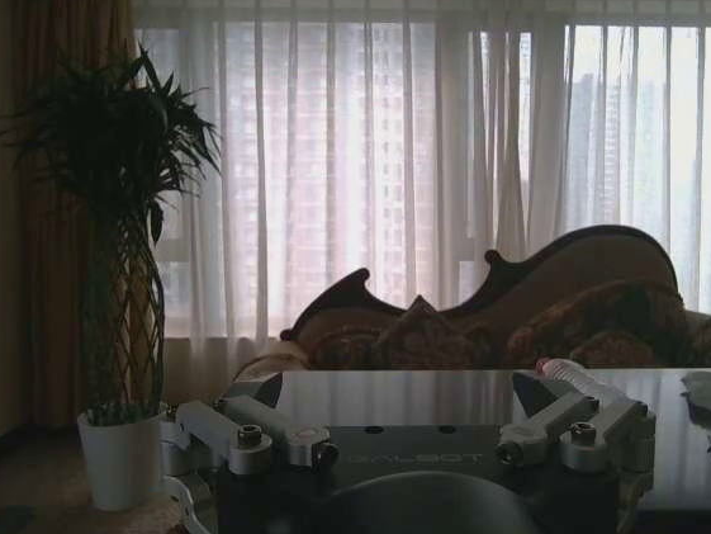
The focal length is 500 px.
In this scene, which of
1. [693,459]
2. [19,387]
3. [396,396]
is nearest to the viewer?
[693,459]

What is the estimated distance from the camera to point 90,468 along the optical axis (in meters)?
1.916

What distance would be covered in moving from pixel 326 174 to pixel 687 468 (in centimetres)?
232.8

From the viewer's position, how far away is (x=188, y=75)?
2633 mm

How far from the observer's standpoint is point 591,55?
2623mm

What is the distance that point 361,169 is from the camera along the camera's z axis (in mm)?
2656

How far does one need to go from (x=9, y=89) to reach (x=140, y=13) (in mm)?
738

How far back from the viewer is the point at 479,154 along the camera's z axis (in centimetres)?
263.3

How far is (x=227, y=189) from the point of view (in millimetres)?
2667

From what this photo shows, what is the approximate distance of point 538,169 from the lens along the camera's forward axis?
2665 millimetres

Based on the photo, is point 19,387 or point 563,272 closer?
point 563,272

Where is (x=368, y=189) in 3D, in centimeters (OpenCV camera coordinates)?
(6.8, -41.6, 266.3)

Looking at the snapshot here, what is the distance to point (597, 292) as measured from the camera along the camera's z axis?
186.0cm

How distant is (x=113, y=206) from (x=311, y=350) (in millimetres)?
929

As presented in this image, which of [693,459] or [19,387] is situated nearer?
[693,459]

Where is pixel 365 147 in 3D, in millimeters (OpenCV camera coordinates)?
(55, -636, 2648)

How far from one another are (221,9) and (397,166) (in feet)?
4.021

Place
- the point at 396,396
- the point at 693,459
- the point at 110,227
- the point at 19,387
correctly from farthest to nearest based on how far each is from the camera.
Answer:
the point at 19,387
the point at 110,227
the point at 396,396
the point at 693,459

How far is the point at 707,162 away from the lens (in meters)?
2.627

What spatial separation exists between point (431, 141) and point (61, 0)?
6.377 ft

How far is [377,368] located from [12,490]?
1.617 m

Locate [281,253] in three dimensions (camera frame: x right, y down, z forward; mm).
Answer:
(-393, -77, 2685)

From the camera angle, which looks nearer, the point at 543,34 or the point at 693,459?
the point at 693,459
